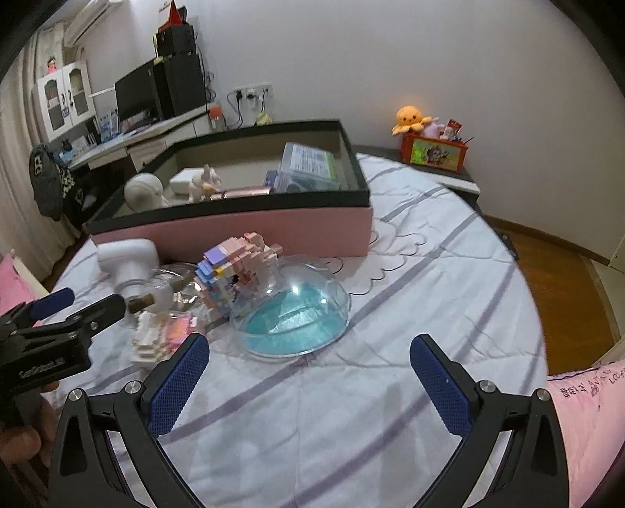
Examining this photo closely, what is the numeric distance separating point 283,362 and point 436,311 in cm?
10.9

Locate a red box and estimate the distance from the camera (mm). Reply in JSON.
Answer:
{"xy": [433, 152], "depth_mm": 968}

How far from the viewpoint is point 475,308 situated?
0.483ft

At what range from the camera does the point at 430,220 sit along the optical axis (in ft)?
0.719

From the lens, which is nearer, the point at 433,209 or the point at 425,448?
the point at 425,448

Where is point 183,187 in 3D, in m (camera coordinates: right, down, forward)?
(-0.167, -0.108, 0.281)

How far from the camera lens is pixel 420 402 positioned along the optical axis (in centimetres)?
11.1

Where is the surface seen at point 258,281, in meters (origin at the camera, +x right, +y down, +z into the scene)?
(-0.032, 0.008, 0.154)

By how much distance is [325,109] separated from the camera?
1130 millimetres

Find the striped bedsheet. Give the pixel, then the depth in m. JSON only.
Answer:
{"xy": [429, 274], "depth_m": 0.174}

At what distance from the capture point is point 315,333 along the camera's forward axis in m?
0.142

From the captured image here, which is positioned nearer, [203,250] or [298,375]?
[298,375]

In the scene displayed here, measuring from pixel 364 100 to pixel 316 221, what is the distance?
126.2cm

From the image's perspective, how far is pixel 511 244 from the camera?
1178 millimetres

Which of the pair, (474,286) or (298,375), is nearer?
(298,375)

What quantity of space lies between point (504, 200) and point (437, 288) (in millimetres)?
1644

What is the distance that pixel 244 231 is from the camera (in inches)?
6.99

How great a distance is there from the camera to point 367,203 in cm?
16.1

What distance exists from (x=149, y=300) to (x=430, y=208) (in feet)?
0.887

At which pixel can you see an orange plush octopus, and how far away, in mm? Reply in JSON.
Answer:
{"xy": [409, 117], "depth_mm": 915}
